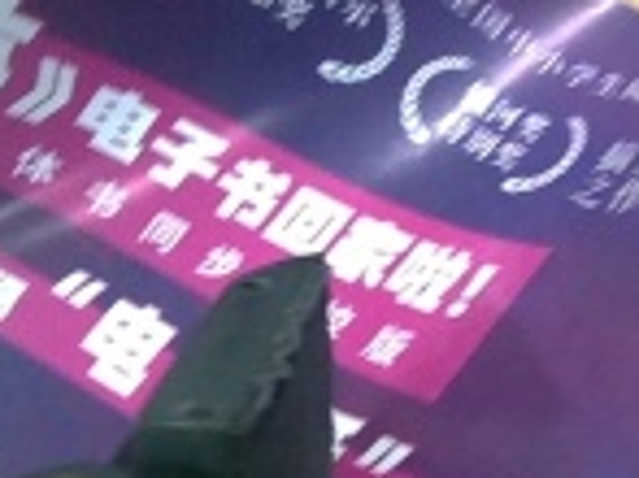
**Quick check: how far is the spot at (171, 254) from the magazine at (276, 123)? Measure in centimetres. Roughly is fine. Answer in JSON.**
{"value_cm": 2}

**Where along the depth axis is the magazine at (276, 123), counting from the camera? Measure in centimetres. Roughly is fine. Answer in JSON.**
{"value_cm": 12}

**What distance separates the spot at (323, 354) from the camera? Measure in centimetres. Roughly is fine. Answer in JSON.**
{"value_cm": 9}

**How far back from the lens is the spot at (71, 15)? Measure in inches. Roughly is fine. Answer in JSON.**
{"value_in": 4}

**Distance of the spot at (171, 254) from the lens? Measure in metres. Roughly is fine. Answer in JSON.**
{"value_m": 0.11}

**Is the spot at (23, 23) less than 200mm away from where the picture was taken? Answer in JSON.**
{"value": true}

